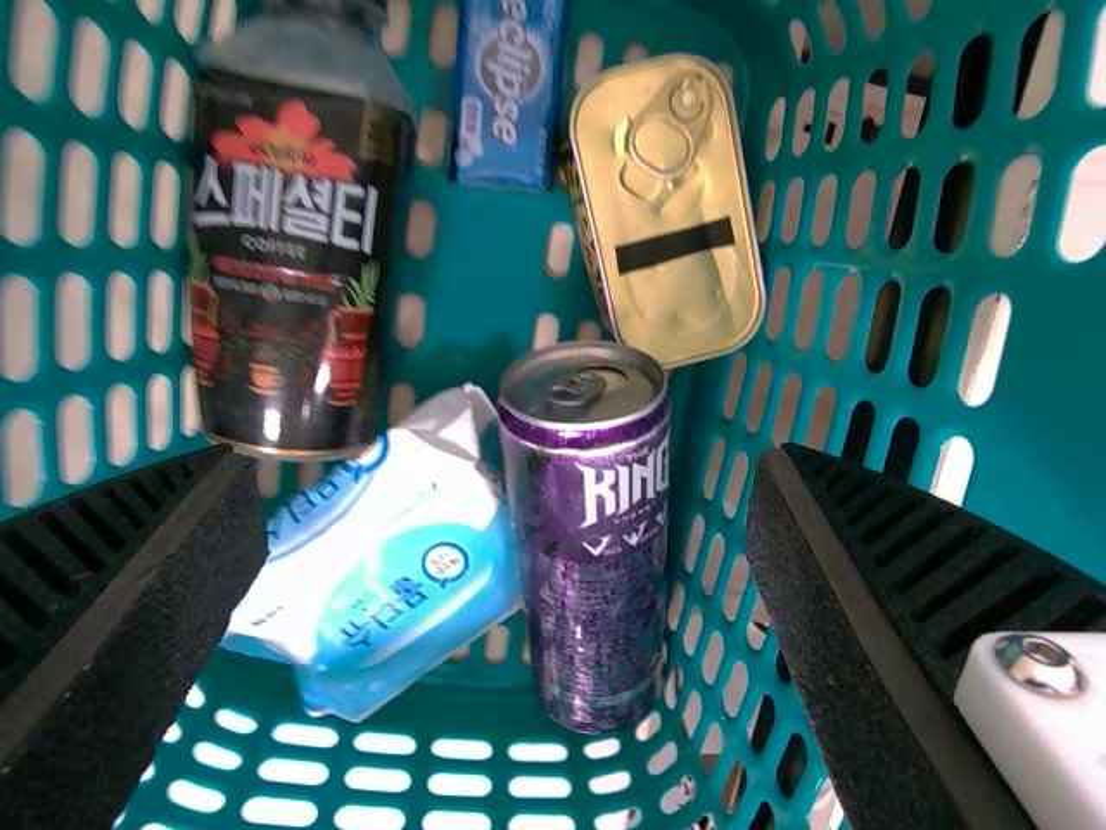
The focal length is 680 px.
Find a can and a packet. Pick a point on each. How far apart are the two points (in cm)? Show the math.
Can: pixel (584, 414), depth ~ 19.9 cm
Packet: pixel (389, 569), depth ~ 25.7 cm
Difference in the image plane ~ 9.4 cm
Depth difference = 25.7 - 19.9 = 5.8 cm
Distance = sqrt(difference in the image plane**2 + depth difference**2) = sqrt(9.4**2 + 5.8**2) = 11.0 cm
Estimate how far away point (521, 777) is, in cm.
28.6
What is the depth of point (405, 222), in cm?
25.1
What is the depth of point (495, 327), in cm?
28.0
